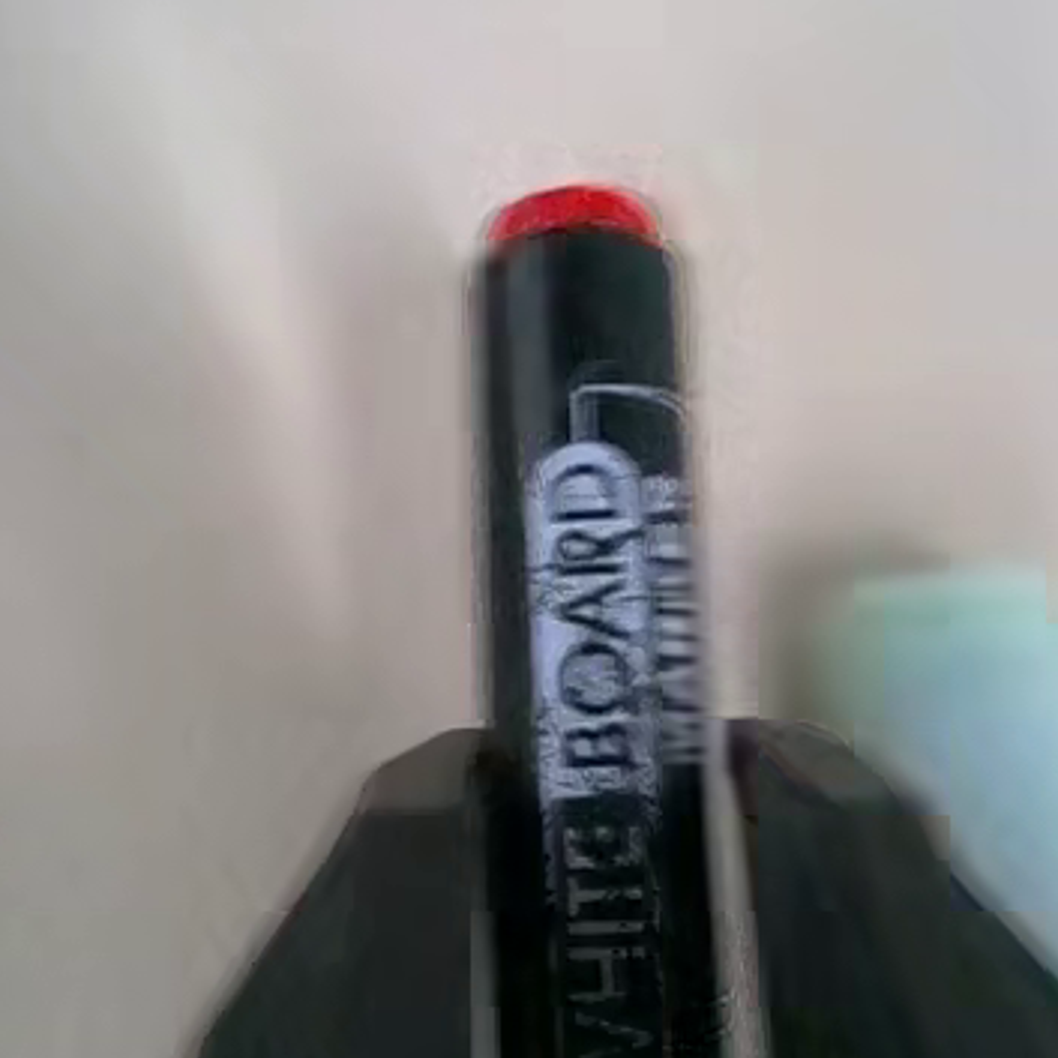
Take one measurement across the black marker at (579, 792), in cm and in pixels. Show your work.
Physical span ≈ 1.6 cm
Endpoints: (491, 796), (704, 787)
Span in pixels = √((704 - 491)² + (796 - 787)²) = 213 px
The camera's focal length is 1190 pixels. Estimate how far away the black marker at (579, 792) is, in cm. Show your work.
Depth = focal length × physical span / span in pixels = 1190 × 1.6 / 213 = 8.9 cm
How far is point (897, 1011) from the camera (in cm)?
6.5
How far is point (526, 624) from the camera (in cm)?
9.2
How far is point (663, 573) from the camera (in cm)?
9.1
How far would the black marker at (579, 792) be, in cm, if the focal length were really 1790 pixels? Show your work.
Depth = focal length × physical span / span in pixels = 1790 × 1.6 / 213 = 13.4 cm
